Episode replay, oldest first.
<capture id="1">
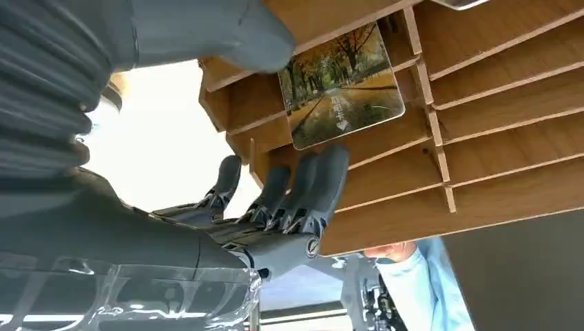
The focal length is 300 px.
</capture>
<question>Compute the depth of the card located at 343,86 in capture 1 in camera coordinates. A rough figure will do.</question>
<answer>about 14cm</answer>
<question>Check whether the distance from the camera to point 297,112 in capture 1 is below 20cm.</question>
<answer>yep</answer>
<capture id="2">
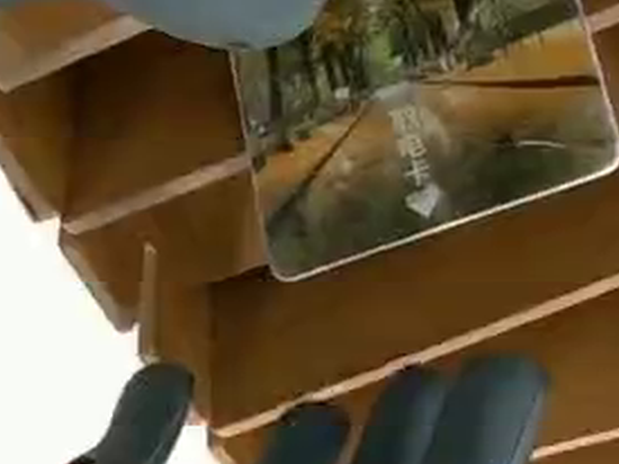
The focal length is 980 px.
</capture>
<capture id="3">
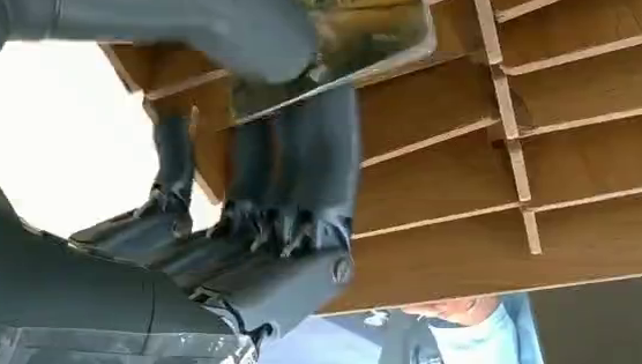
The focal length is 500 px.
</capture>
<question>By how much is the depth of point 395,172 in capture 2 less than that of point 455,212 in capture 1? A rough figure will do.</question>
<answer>4cm</answer>
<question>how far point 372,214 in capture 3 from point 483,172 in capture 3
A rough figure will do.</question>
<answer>about 4cm</answer>
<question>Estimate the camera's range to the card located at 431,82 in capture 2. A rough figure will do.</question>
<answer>about 15cm</answer>
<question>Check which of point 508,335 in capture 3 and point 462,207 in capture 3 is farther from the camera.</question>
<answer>point 508,335 in capture 3</answer>
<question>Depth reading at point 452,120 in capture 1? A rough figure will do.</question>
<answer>about 16cm</answer>
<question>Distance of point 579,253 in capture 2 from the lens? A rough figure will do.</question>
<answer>about 17cm</answer>
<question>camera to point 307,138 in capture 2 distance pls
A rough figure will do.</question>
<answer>about 16cm</answer>
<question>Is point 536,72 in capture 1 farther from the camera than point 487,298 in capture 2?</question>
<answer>nope</answer>
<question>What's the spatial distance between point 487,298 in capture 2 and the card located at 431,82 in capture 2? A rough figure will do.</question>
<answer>about 4cm</answer>
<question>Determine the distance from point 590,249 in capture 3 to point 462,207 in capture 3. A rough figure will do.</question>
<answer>about 5cm</answer>
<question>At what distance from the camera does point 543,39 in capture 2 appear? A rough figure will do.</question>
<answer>about 15cm</answer>
